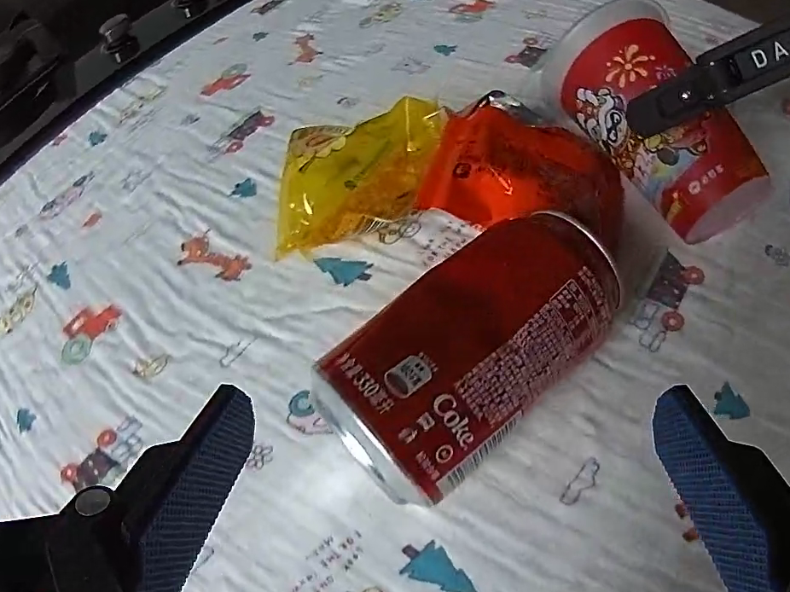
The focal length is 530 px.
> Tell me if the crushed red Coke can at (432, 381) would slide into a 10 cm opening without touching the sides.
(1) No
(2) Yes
2
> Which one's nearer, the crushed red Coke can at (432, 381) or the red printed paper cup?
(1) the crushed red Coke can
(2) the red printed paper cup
1
